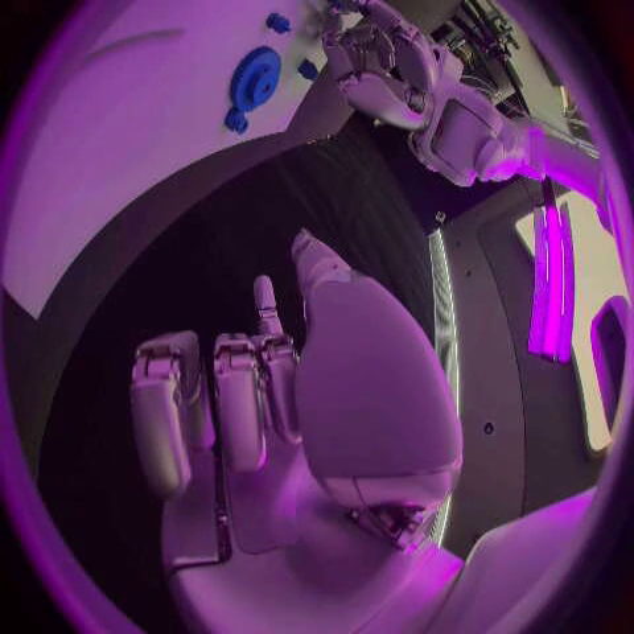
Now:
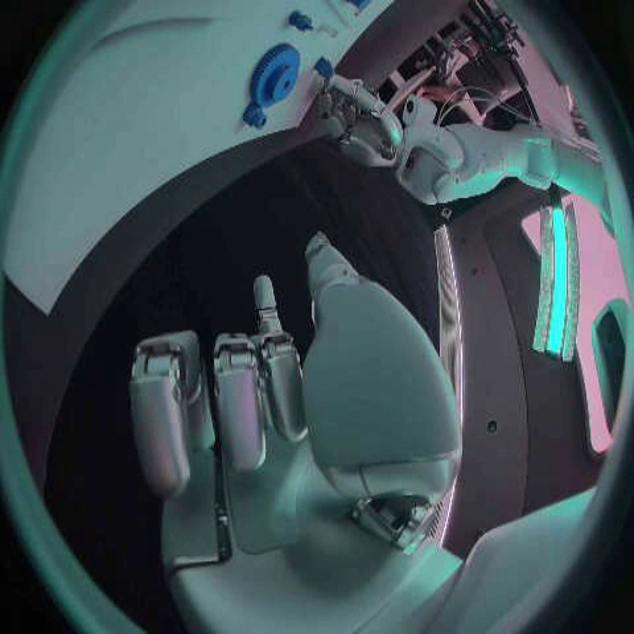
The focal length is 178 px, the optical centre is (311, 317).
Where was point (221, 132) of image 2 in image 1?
[204, 137]
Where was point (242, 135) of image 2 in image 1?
[226, 139]
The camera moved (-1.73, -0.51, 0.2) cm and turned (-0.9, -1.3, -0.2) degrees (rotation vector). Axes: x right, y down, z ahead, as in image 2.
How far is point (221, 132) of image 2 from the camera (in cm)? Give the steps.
In image 1: (204, 137)
Lens distortion: too large to triangulate
Depth by eye ≈ 12.3 cm
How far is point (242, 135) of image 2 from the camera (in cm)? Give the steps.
In image 1: (226, 139)
Lens distortion: too large to triangulate
Depth by eye ≈ 15.3 cm
